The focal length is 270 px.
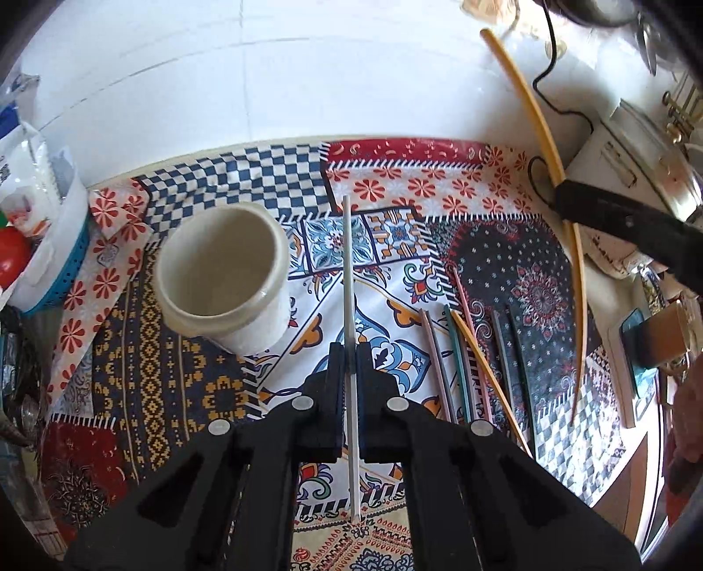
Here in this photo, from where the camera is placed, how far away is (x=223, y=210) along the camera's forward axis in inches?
6.50

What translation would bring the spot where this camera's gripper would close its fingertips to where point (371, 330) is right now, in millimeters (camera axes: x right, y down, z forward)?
(17, 8, 110)

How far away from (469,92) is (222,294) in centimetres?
36.5

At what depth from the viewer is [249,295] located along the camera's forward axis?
0.195 meters

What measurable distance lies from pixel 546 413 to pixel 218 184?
1.562 feet

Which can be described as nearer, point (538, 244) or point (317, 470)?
point (317, 470)

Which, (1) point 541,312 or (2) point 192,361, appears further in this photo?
(1) point 541,312

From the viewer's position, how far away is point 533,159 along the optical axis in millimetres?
346

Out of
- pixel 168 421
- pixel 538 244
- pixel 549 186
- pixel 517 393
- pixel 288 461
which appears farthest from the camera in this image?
pixel 549 186

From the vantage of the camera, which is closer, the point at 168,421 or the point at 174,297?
the point at 174,297

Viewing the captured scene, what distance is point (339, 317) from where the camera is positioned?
0.240m

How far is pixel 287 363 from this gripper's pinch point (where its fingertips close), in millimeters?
106

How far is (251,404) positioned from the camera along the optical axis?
19.3 cm

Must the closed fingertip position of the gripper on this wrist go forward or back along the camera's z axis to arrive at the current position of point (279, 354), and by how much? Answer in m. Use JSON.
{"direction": "forward", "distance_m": 0.088}

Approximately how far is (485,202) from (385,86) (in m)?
0.216

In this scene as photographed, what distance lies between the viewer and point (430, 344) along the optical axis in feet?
0.771

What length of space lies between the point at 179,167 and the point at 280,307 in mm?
227

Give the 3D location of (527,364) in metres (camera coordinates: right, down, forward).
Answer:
(0.194, 0.091, 0.243)

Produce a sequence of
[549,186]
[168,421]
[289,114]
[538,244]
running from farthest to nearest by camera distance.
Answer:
[549,186] → [538,244] → [289,114] → [168,421]

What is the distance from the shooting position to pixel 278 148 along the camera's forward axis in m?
0.277

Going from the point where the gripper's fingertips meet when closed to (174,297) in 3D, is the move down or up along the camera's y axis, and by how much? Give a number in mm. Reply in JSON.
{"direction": "up", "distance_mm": 26}

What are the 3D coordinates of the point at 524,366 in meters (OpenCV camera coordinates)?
(0.185, 0.090, 0.237)

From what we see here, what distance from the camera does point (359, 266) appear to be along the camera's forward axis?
0.886 feet

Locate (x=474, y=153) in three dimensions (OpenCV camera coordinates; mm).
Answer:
(186, -196, 346)

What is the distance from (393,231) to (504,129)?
26.3 centimetres

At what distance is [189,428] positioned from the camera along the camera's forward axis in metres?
0.172

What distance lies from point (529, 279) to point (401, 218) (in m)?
0.188
